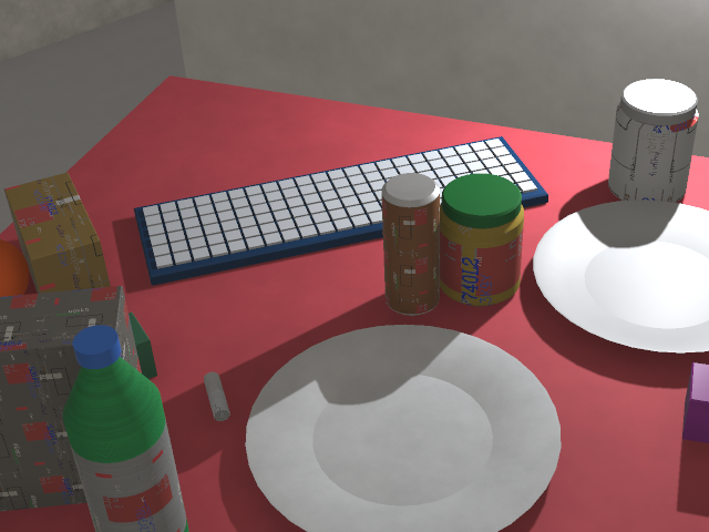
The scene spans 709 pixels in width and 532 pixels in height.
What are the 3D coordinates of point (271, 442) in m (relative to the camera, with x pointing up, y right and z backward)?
(-0.148, -0.069, -0.915)

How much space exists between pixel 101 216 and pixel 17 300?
1.290 ft

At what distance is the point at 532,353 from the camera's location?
39.60 inches

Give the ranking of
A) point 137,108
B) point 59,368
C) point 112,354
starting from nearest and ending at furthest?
point 112,354 → point 59,368 → point 137,108

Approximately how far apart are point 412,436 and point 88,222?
0.391 m

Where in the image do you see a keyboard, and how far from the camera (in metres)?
(304, 211), 1.174 metres

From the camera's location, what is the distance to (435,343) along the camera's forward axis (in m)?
1.004

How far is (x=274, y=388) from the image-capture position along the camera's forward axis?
0.964 m

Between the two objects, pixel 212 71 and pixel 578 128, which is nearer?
pixel 578 128

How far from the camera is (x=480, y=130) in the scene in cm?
132.4

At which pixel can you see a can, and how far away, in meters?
(411, 243), 0.998 meters

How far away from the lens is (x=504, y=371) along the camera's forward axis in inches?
38.18

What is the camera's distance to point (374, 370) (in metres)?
0.988

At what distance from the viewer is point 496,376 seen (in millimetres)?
967

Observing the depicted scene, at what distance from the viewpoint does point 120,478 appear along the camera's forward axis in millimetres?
765

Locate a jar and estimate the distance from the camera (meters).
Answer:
(481,239), 1.006 meters

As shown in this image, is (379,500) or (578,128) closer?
(379,500)

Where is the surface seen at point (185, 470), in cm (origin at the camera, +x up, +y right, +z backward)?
(-17.0, -14.0, -91.1)

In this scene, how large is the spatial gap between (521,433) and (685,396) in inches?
6.17

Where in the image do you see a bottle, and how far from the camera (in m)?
[121,441], 0.745 m

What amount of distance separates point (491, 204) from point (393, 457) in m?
0.255
